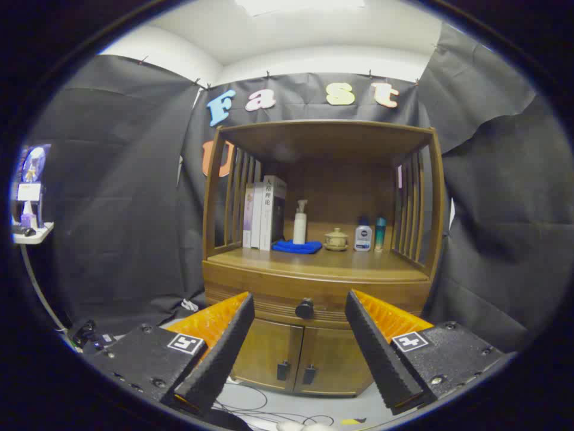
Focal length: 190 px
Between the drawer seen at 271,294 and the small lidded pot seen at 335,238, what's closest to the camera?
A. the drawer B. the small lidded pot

A

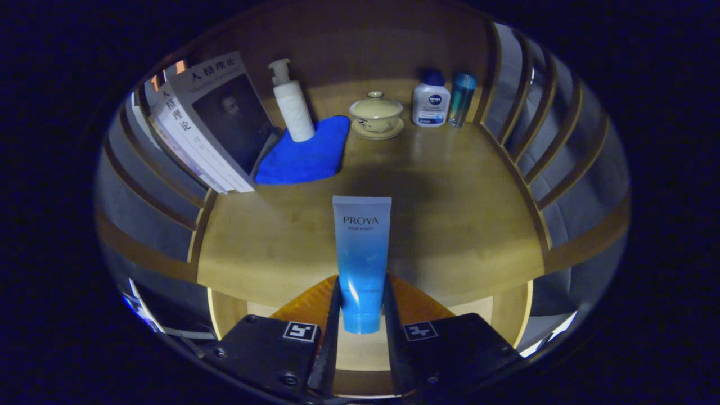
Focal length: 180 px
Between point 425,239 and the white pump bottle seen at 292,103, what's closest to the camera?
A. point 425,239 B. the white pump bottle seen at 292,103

A

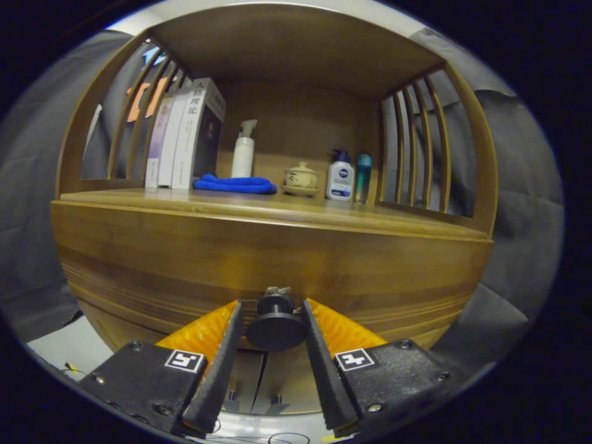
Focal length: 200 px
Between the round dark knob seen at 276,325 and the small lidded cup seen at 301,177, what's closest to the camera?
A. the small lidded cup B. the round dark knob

B

